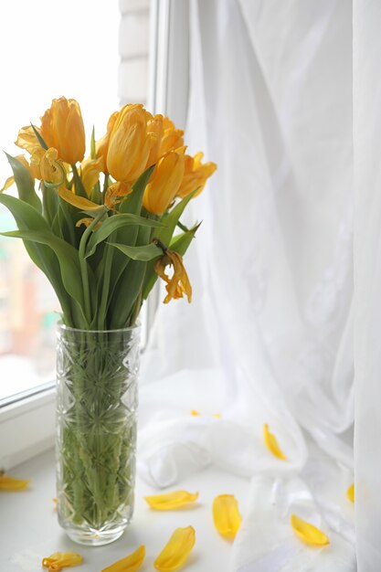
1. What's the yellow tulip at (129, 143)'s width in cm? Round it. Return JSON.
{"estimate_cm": 4}
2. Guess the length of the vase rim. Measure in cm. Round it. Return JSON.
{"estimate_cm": 10}
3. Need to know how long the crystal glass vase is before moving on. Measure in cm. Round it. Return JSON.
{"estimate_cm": 25}
